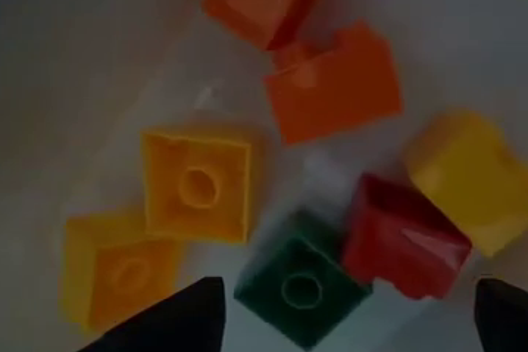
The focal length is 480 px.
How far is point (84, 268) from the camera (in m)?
0.15
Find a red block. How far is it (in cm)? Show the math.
Pixel: (408, 248)
Endpoints: (351, 222), (464, 260)
Size in the image = √((464 − 351)² + (260 − 222)²) = 119 px
True size ≈ 3.3 cm
Depth = focal length × true size / size in the image = 480 × 3.3 / 119 = 13.3 cm
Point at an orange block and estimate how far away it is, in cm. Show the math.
Pixel: (331, 87)
Endpoints: (270, 102), (391, 65)
Size in the image = √((391 − 270)² + (102 − 65)²) = 127 px
True size ≈ 3.2 cm
Depth = focal length × true size / size in the image = 480 × 3.2 / 127 = 12.1 cm
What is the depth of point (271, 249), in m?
0.15
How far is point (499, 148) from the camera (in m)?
0.12
